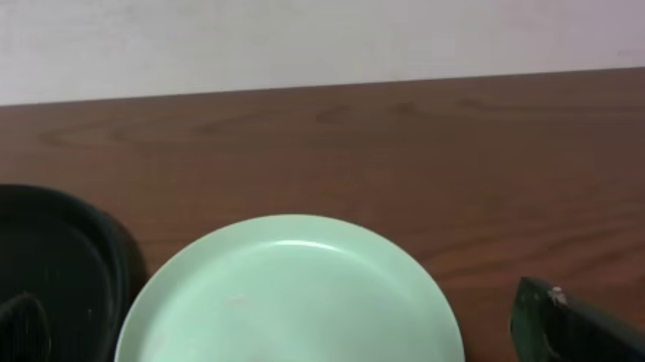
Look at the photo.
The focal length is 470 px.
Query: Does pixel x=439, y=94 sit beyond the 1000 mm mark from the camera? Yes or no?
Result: no
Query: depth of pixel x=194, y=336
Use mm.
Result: About 278 mm from the camera.
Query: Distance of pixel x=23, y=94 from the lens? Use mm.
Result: 601 mm from the camera.
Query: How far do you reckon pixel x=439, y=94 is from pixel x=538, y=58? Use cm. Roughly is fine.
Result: Around 14 cm.
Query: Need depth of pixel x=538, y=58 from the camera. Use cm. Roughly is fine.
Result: Its depth is about 60 cm.
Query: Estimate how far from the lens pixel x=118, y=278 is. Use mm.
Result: That's 302 mm.
